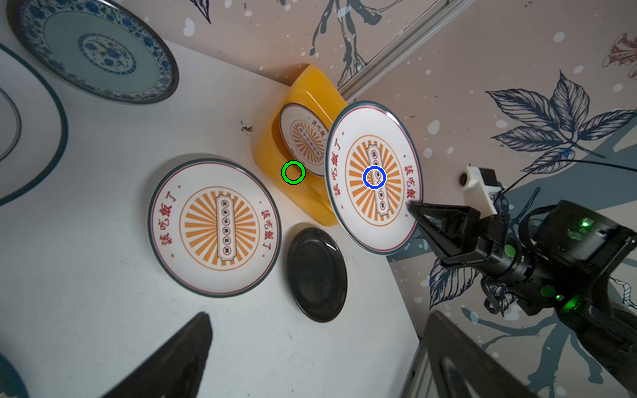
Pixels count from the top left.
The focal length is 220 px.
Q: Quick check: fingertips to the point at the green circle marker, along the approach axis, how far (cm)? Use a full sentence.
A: Looking down the gripper's axis, the fingertips are behind the point at the green circle marker by 27.8 cm.
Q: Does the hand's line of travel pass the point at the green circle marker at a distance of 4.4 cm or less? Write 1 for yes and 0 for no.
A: 0
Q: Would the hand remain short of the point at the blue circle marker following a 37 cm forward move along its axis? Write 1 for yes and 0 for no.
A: 0
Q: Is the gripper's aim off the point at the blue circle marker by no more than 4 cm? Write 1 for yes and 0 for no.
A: 0
